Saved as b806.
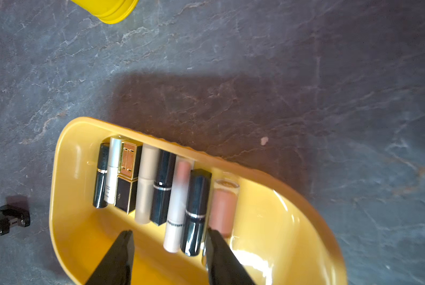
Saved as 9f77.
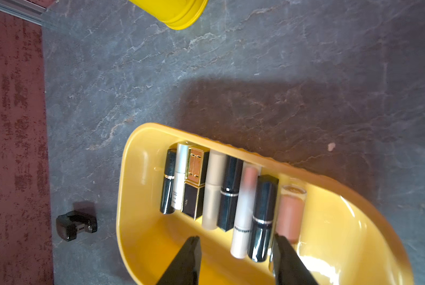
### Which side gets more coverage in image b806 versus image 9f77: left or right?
right

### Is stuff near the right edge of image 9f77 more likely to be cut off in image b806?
no

